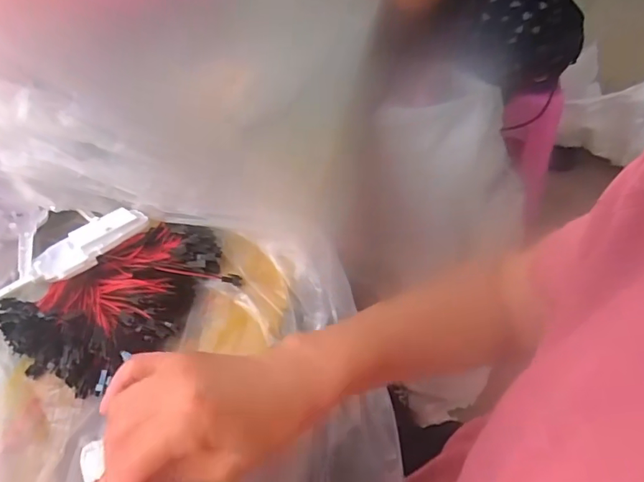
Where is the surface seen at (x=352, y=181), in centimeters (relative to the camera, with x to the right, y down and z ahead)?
(4.9, -10.7, 84.4)

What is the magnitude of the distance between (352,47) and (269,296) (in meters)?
0.767

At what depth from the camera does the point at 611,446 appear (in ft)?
0.689

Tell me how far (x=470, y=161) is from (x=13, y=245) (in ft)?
2.291

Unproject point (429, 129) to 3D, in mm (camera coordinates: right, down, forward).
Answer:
(169, -184, 781)

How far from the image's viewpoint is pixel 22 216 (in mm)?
449

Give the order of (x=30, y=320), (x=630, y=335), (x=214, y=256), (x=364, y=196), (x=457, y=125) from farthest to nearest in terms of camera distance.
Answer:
(x=364, y=196) → (x=457, y=125) → (x=214, y=256) → (x=30, y=320) → (x=630, y=335)

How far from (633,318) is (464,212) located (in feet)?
2.286

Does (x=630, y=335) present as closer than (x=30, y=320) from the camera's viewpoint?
Yes

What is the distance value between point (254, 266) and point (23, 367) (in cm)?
20.8

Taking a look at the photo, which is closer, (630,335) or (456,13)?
(630,335)

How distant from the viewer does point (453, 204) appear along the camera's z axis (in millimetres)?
885

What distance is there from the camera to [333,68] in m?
1.178

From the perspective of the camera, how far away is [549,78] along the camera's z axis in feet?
3.501

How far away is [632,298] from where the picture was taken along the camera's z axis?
0.220 meters

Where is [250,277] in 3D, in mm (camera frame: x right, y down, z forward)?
(-67, 32, 434)

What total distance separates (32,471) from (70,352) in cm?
8.0

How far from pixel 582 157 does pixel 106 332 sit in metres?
1.776

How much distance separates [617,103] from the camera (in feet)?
4.754

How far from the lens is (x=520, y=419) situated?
0.922ft

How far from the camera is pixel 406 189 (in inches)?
33.82

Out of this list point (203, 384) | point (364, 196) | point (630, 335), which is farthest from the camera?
point (364, 196)

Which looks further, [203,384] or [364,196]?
[364,196]
